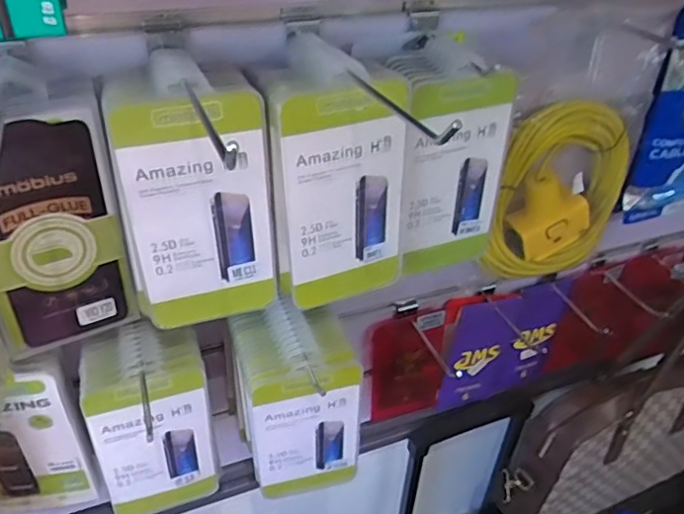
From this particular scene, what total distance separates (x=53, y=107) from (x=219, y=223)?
0.117 m

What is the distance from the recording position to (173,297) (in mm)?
397

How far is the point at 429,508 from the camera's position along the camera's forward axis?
1065 millimetres

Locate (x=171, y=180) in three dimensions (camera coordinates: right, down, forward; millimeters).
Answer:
(-104, -47, 353)

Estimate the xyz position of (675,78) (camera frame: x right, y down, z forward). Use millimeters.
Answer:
(301, -161, 521)

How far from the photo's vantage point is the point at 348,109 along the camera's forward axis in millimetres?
352

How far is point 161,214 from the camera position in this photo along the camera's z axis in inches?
14.32

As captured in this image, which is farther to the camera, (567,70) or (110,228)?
(567,70)

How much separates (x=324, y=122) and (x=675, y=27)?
346 mm

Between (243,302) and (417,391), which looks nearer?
(243,302)

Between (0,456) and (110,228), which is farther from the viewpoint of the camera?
(0,456)

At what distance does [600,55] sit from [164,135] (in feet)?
1.187

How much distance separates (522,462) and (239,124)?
0.634 m

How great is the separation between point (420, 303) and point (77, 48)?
413 millimetres

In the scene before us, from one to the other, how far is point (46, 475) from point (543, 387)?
610 mm

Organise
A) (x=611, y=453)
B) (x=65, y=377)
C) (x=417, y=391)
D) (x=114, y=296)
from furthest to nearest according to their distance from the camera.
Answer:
(x=611, y=453)
(x=417, y=391)
(x=65, y=377)
(x=114, y=296)

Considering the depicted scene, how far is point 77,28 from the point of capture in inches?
13.88

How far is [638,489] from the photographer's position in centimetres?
89.0

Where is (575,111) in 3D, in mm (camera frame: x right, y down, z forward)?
(202, -126, 499)

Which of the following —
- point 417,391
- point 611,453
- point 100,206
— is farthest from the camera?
point 611,453

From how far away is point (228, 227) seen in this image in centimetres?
38.4

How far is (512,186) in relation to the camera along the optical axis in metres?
0.524

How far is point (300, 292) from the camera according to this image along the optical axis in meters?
0.615
